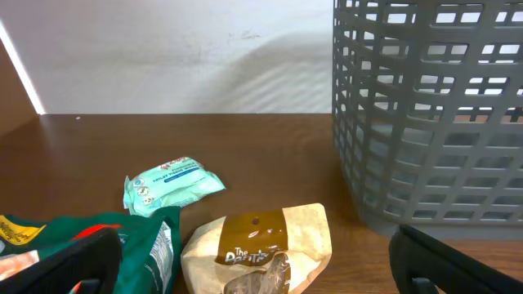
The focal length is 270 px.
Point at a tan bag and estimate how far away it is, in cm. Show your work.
Position in the image: (258, 252)
Edge pixels: (182, 266), (330, 244)
Size in pixels = sqrt((330 - 182)^2 + (266 - 244)^2) = 150 px
Real size: about 13.6 cm
Depth = focal length * real size / size in pixels = 270 * 13.6 / 150 = 24.5 cm
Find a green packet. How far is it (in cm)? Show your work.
Position in the image: (175, 184)
Edge pixels: (123, 202), (210, 172)
Size in pixels = sqrt((210 - 123)^2 + (202 - 172)^2) = 92 px
Real size: about 11.2 cm
Depth = focal length * real size / size in pixels = 270 * 11.2 / 92 = 32.9 cm
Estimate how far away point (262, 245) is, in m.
0.247
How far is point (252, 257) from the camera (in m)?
0.241
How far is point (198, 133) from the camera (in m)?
0.542
